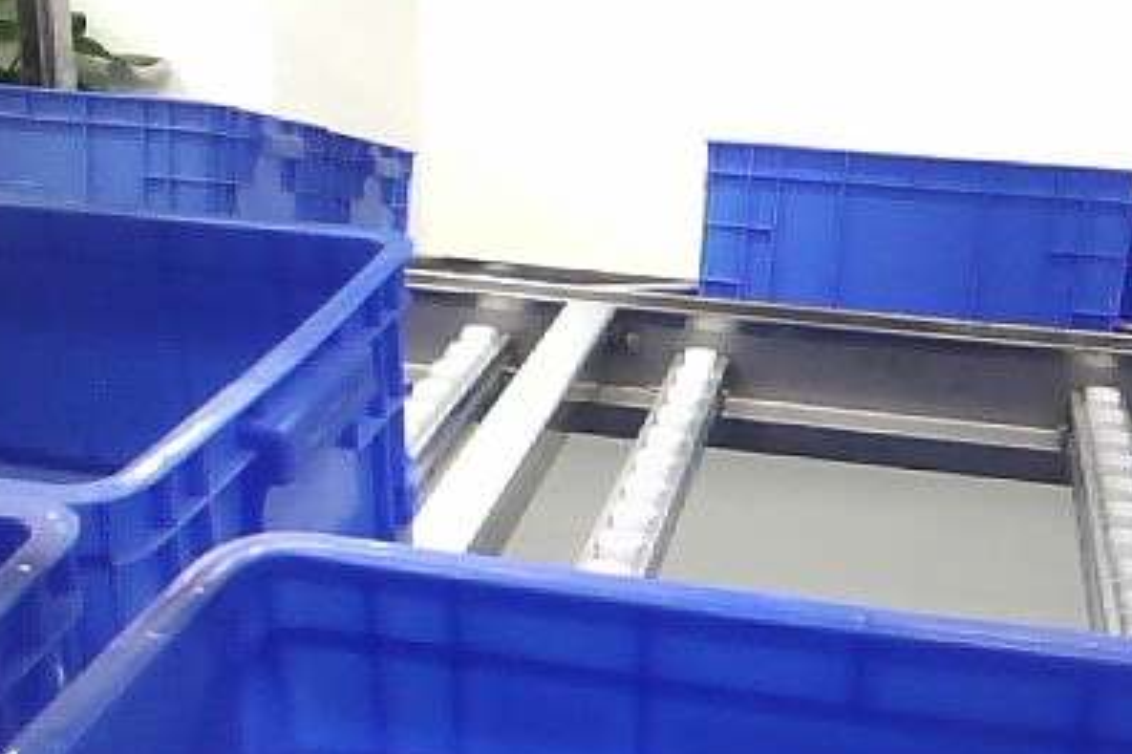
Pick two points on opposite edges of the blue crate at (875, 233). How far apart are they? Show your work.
Physical size ≈ 42.3 cm
Edges: (706, 220), (1127, 251)
Size in the image = √((1127 − 706)² + (251 − 220)²) = 422 px
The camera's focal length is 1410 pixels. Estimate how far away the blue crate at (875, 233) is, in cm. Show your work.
Distance from the camera = focal length × physical size / size in the image = 1410 × 42.3 / 422 = 141.3 cm
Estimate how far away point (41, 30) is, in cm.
201.3
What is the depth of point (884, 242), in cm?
144.9
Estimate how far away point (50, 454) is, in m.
0.854
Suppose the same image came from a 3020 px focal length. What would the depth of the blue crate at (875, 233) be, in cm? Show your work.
Distance from the camera = focal length × physical size / size in the image = 3020 × 42.3 / 422 = 302.7 cm
